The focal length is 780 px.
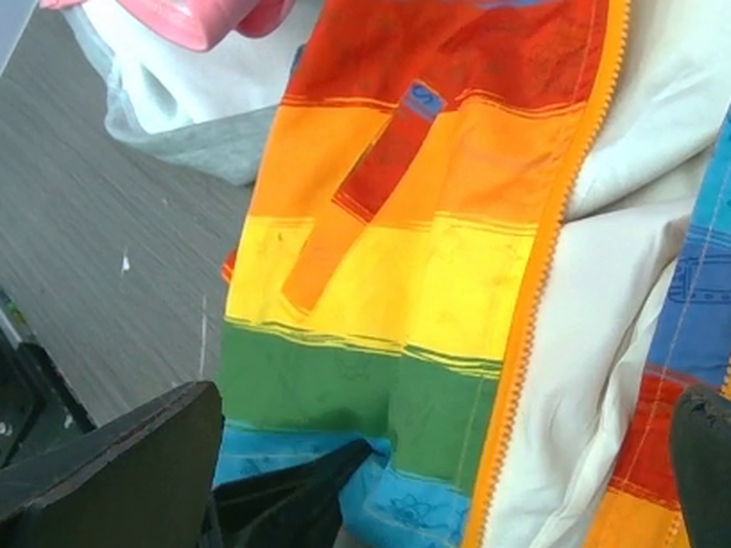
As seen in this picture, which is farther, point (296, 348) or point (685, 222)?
point (296, 348)

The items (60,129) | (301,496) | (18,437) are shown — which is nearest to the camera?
(301,496)

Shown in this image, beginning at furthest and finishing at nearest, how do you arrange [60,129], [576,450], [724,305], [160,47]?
1. [60,129]
2. [160,47]
3. [576,450]
4. [724,305]

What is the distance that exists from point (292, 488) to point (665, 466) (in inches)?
6.93

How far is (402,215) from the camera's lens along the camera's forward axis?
0.375 metres

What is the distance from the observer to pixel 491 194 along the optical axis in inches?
12.43

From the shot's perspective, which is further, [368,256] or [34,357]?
[34,357]

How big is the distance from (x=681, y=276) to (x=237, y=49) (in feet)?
1.159

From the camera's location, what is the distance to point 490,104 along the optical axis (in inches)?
13.34

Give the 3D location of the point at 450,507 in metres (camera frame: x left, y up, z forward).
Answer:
(-0.034, -0.093, 0.302)

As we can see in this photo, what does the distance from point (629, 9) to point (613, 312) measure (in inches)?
5.06

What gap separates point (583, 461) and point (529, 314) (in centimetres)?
5.9

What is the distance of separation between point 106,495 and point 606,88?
0.257 metres

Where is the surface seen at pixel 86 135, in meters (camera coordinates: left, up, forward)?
(0.223, 0.112, 0.662)

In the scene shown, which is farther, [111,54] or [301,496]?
[111,54]

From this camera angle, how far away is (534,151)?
0.313 meters

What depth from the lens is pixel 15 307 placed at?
2.207 feet

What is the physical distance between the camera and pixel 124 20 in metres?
0.564

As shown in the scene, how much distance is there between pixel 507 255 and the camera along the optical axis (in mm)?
298

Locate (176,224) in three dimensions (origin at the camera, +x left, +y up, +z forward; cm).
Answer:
(12.9, 3.4, 55.7)

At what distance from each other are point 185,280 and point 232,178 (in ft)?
0.263

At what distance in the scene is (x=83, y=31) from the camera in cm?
68.9

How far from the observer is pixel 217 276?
516mm
